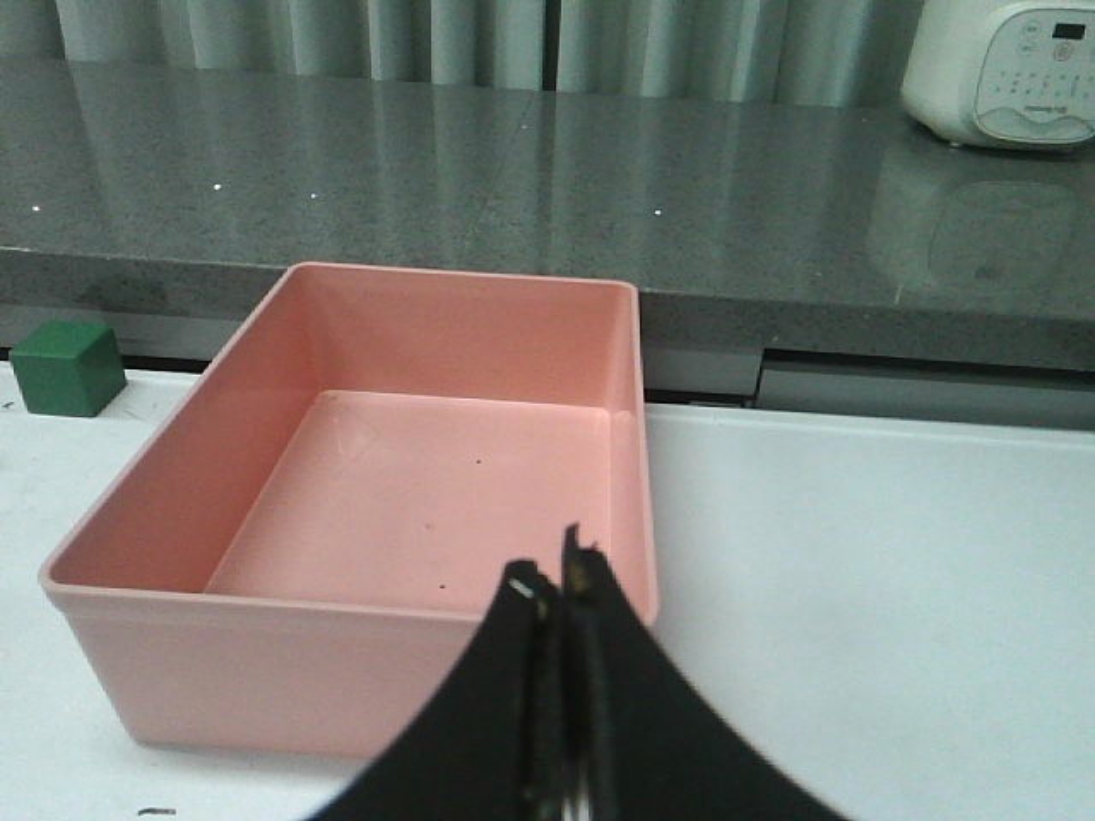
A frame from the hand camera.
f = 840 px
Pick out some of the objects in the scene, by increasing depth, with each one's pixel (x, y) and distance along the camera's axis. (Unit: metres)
- pink plastic bin: [300, 555], 0.481 m
- green cube: [64, 368], 0.575 m
- white rice cooker: [979, 72], 0.856 m

